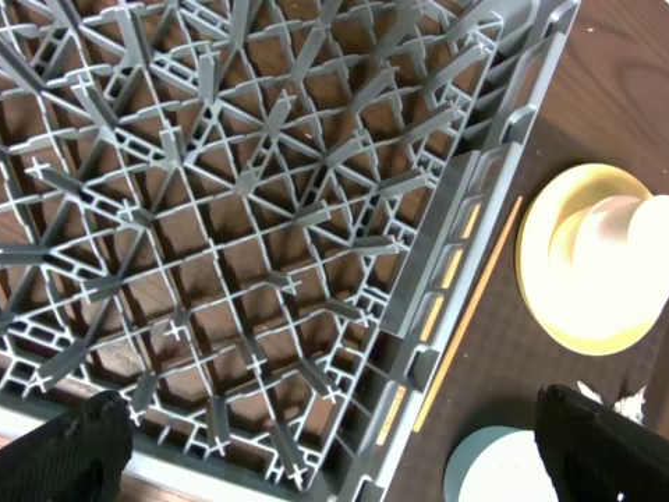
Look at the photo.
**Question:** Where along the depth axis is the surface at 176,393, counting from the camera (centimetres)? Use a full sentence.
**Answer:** The camera sees the surface at 176,393 at a depth of 34.6 cm.

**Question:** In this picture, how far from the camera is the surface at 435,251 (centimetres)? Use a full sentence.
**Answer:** The scene depth at the surface at 435,251 is 36.3 cm.

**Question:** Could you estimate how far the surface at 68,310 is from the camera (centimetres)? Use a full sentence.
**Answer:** As far as I can tell, the surface at 68,310 is 32.3 cm from the camera.

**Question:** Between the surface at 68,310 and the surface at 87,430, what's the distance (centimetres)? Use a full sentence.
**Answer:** The real-world distance between the surface at 68,310 and the surface at 87,430 is approximately 28.6 cm.

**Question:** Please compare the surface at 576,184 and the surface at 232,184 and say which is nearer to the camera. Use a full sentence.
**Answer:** Of the two, the surface at 576,184 and the surface at 232,184, the one nearest the camera is the surface at 232,184.

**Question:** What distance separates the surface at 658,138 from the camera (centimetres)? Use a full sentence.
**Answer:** Looking through the camera, the surface at 658,138 is about 49.5 cm away.

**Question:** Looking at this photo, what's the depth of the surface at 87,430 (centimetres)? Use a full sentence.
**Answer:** The surface at 87,430 lies at roughly 7.8 cm from the camera.

